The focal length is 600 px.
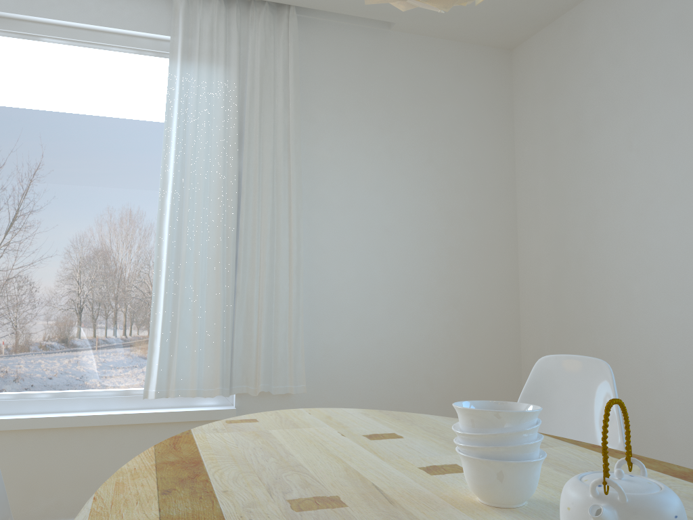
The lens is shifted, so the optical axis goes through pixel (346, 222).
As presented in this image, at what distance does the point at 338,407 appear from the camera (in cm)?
320

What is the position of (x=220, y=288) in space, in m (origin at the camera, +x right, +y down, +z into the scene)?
(-0.62, 0.33, 2.96)

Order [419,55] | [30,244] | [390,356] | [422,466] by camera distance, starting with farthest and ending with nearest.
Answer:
[419,55] → [390,356] → [30,244] → [422,466]

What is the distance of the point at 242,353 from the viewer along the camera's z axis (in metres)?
3.00

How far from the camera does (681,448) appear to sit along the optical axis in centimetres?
251

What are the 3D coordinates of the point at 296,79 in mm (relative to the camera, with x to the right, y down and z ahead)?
(-274, -785, 3299)

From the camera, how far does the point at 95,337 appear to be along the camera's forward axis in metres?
2.96

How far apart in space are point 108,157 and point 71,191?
0.25 meters

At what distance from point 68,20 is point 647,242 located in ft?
9.86

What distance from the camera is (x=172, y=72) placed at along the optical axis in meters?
3.13

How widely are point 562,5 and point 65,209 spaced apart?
284 cm

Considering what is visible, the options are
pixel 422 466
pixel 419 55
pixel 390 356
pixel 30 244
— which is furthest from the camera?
pixel 419 55

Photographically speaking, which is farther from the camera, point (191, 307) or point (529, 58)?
point (529, 58)

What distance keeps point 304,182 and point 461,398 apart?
153cm

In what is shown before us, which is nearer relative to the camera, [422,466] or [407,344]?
[422,466]

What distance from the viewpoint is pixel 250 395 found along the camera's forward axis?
10.1 feet

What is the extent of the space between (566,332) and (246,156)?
1.95 meters

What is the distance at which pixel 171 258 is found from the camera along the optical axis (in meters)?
2.95

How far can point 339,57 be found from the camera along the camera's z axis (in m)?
3.47

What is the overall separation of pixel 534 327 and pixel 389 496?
8.74ft

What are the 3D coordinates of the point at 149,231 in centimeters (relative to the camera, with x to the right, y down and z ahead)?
(-102, 5, 310)

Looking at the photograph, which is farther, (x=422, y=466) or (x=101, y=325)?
(x=101, y=325)

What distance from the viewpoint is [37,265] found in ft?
9.56
